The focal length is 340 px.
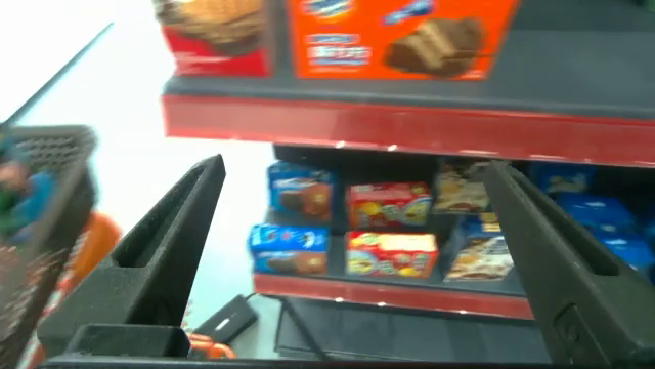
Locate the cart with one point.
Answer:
(46,195)

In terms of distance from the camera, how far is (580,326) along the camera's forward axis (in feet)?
0.249

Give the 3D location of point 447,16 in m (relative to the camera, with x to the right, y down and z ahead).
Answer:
(0.083, -0.120, 0.230)

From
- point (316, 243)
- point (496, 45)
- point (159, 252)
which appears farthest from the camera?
point (316, 243)

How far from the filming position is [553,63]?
10.61 inches

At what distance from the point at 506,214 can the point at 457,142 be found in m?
0.159

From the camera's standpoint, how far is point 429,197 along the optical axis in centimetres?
52.9

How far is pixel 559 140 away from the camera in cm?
25.2

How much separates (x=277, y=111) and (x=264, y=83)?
0.026m

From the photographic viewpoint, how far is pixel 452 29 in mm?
236

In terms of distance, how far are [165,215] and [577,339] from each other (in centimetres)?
11.0

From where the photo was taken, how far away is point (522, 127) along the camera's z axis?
9.77 inches

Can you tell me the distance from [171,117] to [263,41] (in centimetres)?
9.5

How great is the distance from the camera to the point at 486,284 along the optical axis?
52.3 cm

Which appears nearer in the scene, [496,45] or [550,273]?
[550,273]

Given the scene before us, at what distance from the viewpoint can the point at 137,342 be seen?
2.43 inches

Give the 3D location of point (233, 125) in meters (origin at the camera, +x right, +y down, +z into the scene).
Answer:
(-0.075, -0.051, 0.265)

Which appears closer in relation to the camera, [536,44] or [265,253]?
[536,44]
